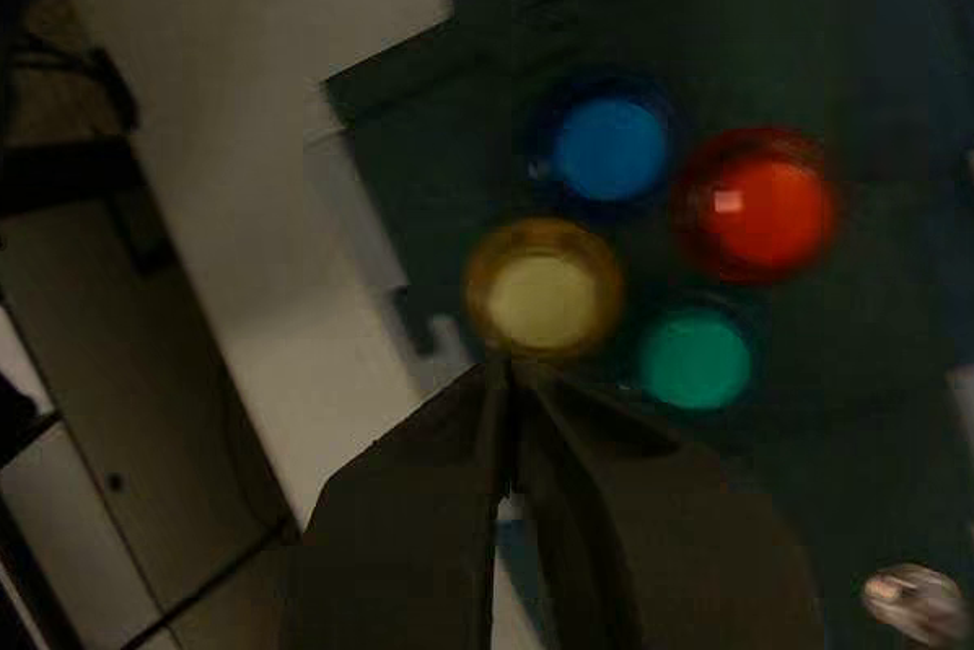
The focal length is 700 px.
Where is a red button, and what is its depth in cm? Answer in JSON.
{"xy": [769, 214], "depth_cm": 13.4}
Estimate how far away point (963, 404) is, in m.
0.146
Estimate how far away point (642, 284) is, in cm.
14.9
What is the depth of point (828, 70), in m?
0.134
